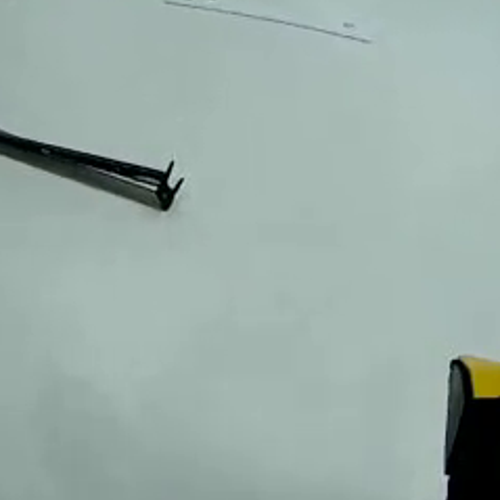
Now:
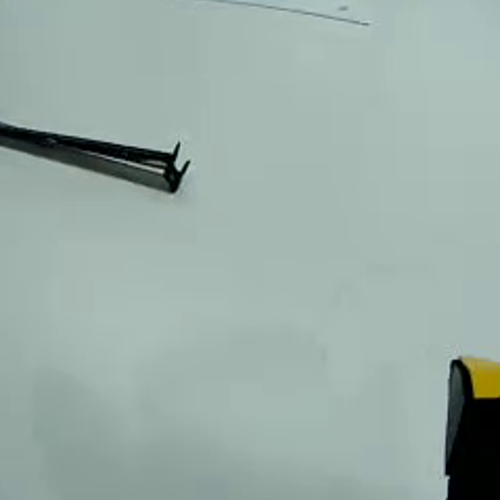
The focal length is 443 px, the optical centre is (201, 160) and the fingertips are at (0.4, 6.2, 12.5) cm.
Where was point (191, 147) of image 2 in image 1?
[186, 163]
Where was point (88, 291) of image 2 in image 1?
[77, 307]
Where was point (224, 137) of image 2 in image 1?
[221, 153]
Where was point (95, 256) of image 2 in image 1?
[85, 271]
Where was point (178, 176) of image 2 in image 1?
[171, 194]
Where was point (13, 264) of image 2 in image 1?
[3, 276]
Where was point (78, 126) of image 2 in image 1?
[73, 139]
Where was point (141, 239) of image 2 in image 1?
[134, 253]
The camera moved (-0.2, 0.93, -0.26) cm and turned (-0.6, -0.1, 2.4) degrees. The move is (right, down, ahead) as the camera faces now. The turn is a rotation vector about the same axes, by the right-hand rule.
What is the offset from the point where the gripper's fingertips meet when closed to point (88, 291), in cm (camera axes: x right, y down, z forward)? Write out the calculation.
In image 1: (77, 307)
Lens distortion: too large to triangulate
Depth by eye ≈ 22.8 cm
Right of the camera ≈ -6.1 cm
Down from the camera ≈ 7.1 cm
Offset = (right, down, depth) - fingertips = (-6.1, 7.1, 22.8) - (0.4, 6.2, 12.5) = (-6.5, 0.9, 10.3) cm
Between the fingers? no
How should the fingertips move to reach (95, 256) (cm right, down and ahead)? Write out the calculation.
In image 1: (85, 271)
Lens distortion: too large to triangulate
Depth by eye ≈ 24.8 cm
Right of the camera ≈ -6.2 cm
Down from the camera ≈ 5.6 cm
Offset = (right, down, depth) - fingertips = (-6.2, 5.6, 24.8) - (0.4, 6.2, 12.5) = (-6.6, -0.6, 12.3) cm
Between the fingers? no
